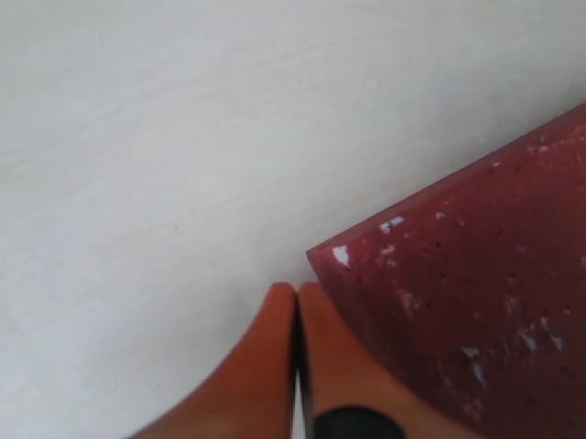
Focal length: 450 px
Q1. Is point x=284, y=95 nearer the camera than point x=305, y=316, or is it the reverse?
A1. Point x=305, y=316

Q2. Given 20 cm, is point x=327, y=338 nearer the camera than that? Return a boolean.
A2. True

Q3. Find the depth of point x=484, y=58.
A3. 19.2 cm

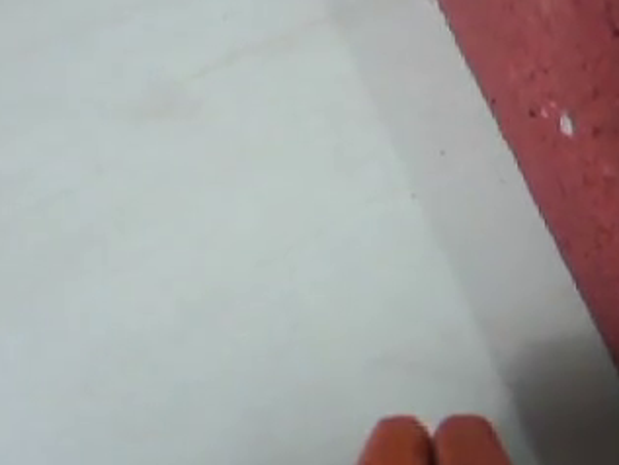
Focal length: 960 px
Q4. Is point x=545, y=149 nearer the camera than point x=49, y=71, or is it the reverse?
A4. Point x=545, y=149

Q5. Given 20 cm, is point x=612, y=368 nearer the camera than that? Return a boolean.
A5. True

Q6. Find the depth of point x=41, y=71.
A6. 16.5 cm

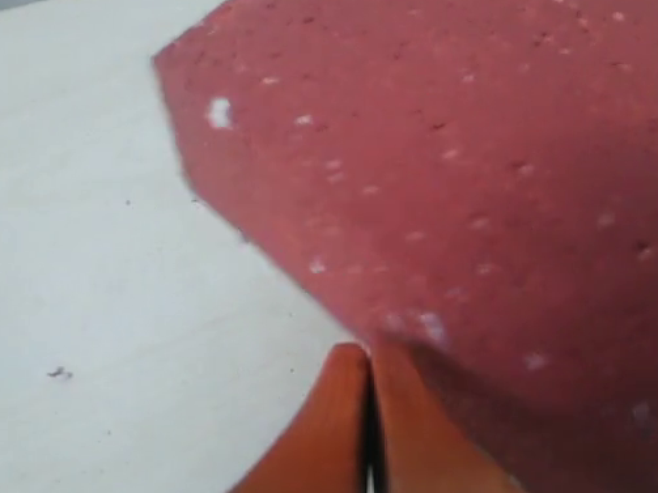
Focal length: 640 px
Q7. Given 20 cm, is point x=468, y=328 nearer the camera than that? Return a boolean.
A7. True

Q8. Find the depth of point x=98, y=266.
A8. 21.0 cm

